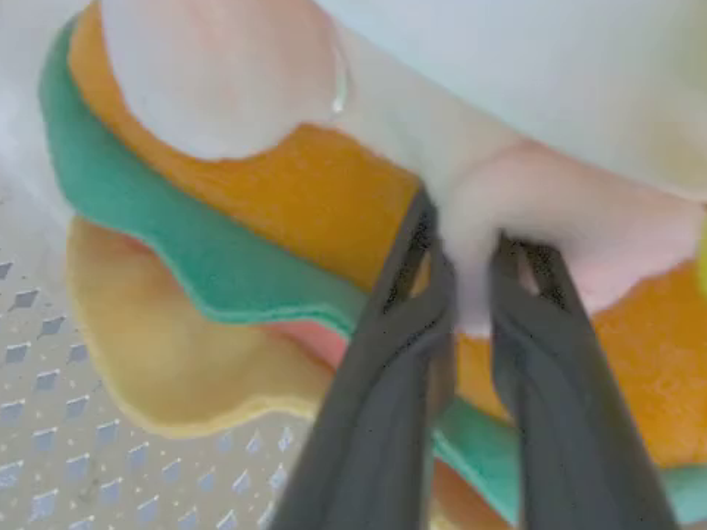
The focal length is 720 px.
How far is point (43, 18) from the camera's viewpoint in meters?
0.253

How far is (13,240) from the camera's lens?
279mm

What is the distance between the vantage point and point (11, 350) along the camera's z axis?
0.260 meters

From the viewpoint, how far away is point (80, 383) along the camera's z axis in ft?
0.854

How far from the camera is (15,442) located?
0.773 ft
